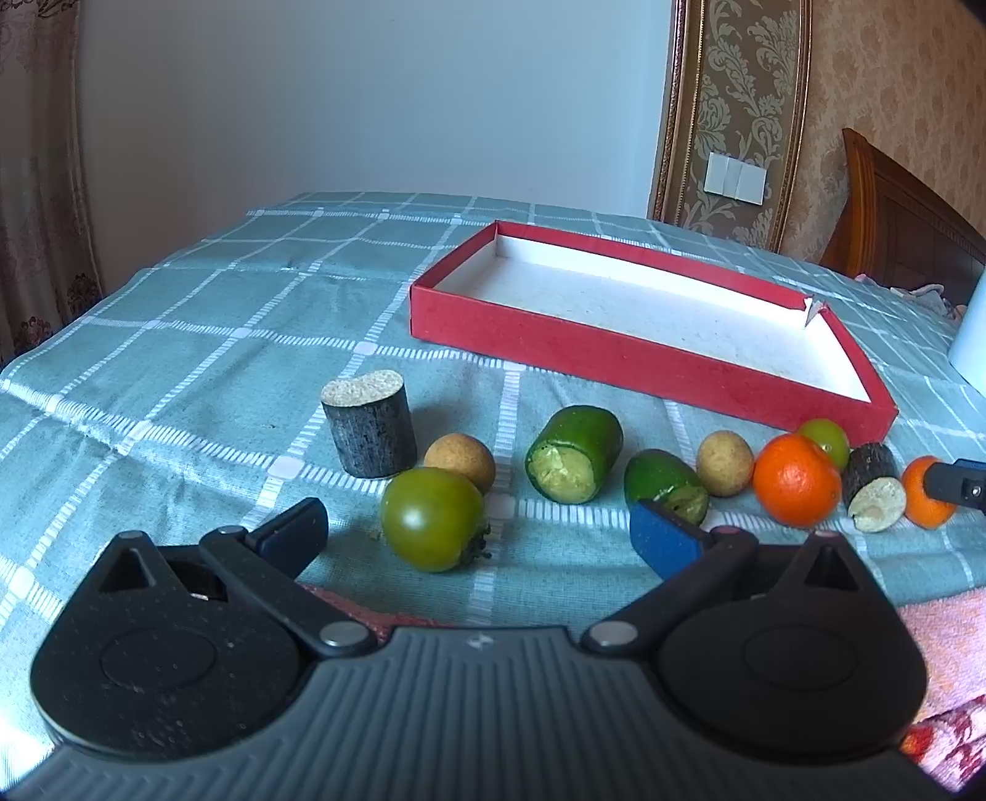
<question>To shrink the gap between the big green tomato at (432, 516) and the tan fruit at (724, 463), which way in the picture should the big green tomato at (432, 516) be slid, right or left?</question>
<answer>right</answer>
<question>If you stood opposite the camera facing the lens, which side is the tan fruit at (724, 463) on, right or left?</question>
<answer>left</answer>
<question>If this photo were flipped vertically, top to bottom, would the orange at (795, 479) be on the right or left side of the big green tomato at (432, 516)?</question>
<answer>right</answer>
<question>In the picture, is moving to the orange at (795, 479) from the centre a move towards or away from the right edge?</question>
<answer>towards</answer>
